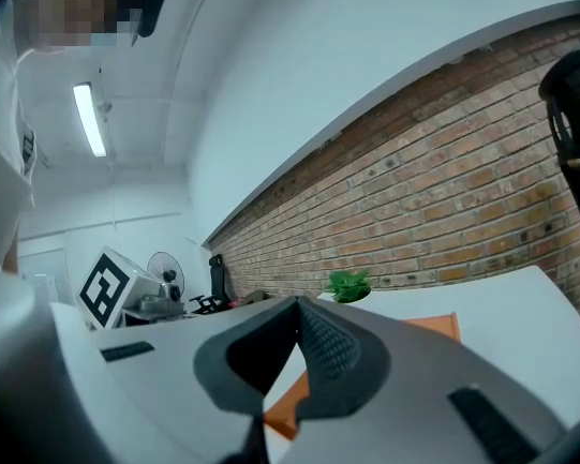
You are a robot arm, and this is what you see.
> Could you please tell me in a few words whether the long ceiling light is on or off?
Switched on
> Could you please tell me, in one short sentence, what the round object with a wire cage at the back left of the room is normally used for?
It is a fan, normally used to move air and keep people cool.
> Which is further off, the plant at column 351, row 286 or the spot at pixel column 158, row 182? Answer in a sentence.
Between the spot at pixel column 158, row 182 and the plant at column 351, row 286, the one that lies farther from the camera is the spot at pixel column 158, row 182.
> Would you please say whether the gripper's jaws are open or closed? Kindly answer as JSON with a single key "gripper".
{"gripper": "closed"}
